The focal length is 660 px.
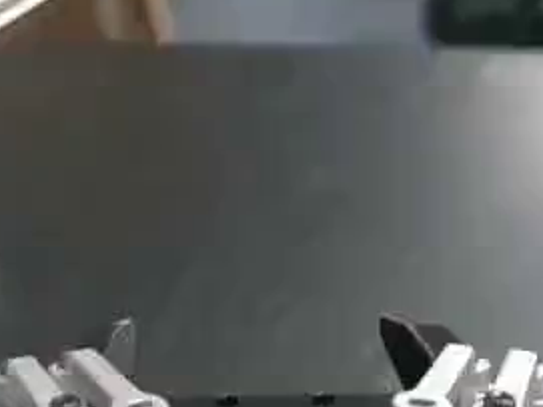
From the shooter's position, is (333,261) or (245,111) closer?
(333,261)

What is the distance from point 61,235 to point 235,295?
0.138 metres

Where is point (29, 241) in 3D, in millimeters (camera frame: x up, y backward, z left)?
(-26, -433, 164)

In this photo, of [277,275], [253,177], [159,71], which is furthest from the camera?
[159,71]

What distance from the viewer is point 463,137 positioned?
0.513 m

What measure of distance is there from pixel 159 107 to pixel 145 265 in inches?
8.71

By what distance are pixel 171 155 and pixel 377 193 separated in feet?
0.550

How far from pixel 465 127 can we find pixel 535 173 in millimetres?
77

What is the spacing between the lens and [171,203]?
46.2 centimetres

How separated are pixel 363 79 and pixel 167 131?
0.191 m

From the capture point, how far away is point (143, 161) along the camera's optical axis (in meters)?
0.512

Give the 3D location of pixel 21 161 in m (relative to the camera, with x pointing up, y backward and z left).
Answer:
(0.035, -0.522, 0.206)

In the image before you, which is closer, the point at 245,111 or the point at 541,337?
the point at 541,337

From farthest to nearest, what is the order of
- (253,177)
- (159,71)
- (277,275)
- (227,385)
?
1. (159,71)
2. (253,177)
3. (277,275)
4. (227,385)

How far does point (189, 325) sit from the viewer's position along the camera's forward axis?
14.26 inches

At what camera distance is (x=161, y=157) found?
516 mm

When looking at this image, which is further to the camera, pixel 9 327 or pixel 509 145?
pixel 509 145

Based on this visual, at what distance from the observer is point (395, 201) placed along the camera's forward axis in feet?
1.472

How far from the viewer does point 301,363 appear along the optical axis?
1.108ft

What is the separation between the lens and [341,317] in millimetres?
362

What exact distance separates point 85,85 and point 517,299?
456 mm

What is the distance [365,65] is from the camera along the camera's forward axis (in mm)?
636

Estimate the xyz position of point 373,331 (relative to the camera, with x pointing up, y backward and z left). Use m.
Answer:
(-0.067, -0.353, -0.053)
